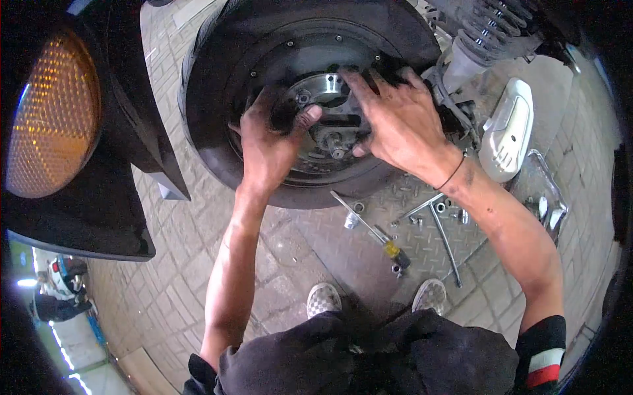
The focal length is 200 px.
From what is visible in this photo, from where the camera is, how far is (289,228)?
1.860 ft

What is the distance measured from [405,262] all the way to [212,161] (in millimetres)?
495

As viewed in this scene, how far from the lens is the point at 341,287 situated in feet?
1.703

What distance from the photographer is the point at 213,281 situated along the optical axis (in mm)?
257

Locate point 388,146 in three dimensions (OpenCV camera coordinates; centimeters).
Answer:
(8.0, -5.6, 21.4)

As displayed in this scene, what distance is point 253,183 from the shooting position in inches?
9.01

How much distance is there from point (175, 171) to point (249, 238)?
0.532ft

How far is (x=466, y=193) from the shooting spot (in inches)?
6.80

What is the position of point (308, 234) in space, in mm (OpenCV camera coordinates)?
(-25, 107, 551)

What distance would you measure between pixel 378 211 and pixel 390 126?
348mm

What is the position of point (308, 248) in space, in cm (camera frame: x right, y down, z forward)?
(-2.8, 14.9, 55.4)

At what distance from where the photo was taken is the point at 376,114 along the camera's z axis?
0.650 feet

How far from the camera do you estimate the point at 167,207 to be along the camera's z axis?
26.71 inches

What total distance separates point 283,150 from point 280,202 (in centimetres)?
22.9

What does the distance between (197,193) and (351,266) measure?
580mm

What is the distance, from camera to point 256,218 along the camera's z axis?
246 mm

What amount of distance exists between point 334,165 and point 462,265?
48.2cm

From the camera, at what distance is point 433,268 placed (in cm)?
47.3
